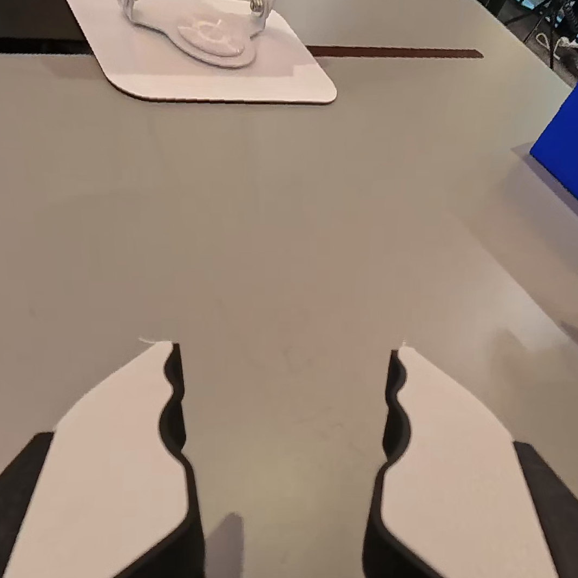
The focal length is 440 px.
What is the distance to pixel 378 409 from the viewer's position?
267 millimetres

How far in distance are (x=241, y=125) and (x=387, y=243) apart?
0.162 m

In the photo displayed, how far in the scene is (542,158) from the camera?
0.563 m

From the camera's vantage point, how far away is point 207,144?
0.380 metres

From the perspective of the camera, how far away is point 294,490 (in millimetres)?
217

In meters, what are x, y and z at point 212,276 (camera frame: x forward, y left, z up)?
(0.294, 0.049, 0.004)

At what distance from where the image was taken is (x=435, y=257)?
1.267ft

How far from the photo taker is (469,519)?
0.218 feet

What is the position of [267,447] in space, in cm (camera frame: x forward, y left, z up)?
(22.8, 1.2, -8.9)

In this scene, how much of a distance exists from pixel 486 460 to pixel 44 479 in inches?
3.27

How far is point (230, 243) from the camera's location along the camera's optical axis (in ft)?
1.045

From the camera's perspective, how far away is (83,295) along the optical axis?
0.255m

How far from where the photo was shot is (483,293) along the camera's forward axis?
37.5cm

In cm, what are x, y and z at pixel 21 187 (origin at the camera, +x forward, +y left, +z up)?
(29.2, 16.5, 5.8)
